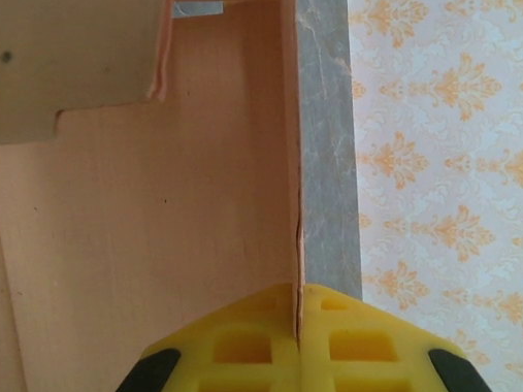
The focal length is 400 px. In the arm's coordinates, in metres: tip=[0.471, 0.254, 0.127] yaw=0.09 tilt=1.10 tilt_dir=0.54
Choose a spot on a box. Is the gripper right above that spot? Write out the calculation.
Box: pixel (120, 228)
Spot straight below the gripper: (147, 266)
Offset right in the image ≈ -0.003 m
Offset up in the image ≈ 0.011 m
Image right, in the arm's axes = (cos(yaw), sin(yaw)) = (cos(0.09), sin(0.09)) = (0.996, 0.090)
Image up, in the arm's axes = (-sin(yaw), cos(yaw)) = (-0.090, 0.996)
Move = offset right × image right + offset up × image up = -0.003 × (0.996, 0.090) + 0.011 × (-0.090, 0.996) = (-0.004, 0.011) m
Target = tip + move = (0.471, 0.254) + (-0.004, 0.011) = (0.467, 0.265) m
Distance to move = √((-0.004)² + 0.011²) = 0.012 m
Lined up (within 0.02 m)? 0.012 < 0.02, so yes
